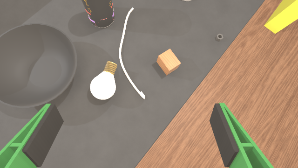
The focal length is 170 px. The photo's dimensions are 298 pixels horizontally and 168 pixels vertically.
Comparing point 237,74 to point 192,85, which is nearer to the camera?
point 192,85

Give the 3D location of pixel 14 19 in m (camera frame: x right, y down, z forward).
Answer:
(-0.342, -0.166, 0.431)

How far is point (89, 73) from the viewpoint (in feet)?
1.350

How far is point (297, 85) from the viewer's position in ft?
4.868

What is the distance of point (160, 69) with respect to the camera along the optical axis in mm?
428

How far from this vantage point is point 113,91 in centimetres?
36.6

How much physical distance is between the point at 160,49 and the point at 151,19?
9.4 centimetres

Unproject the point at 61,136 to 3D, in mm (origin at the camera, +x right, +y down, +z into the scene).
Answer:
(-192, 116, 372)

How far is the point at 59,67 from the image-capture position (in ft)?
1.329

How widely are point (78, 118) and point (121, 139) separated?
10.9 centimetres

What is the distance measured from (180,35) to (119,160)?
34.2 cm

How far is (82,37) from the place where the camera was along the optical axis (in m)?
0.432

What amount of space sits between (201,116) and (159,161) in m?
0.476

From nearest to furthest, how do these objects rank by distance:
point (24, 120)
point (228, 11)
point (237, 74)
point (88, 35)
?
point (24, 120) → point (88, 35) → point (228, 11) → point (237, 74)

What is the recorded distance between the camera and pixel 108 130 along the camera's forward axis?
383 millimetres

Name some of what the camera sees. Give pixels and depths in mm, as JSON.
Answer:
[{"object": "bowl", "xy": [34, 64], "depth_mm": 402}, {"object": "can", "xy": [100, 12], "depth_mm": 381}, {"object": "block", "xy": [168, 62], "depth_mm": 395}, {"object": "bulb", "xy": [104, 82], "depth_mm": 354}, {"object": "nut", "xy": [220, 36], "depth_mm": 461}]

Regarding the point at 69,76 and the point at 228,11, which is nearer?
the point at 69,76

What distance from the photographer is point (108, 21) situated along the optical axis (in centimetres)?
42.2
